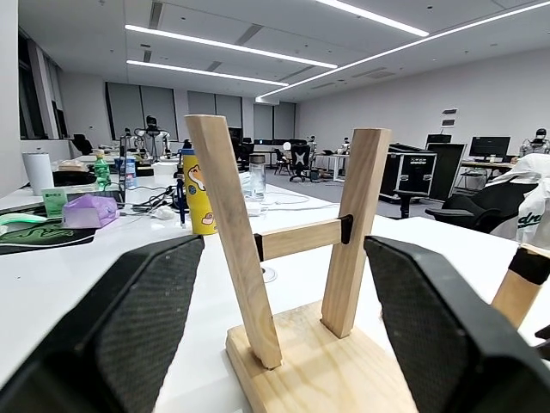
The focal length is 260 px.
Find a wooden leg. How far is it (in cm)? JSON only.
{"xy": [371, 142], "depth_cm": 25.8}
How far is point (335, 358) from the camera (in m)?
0.25
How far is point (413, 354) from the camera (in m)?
0.07
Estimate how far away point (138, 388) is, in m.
0.06
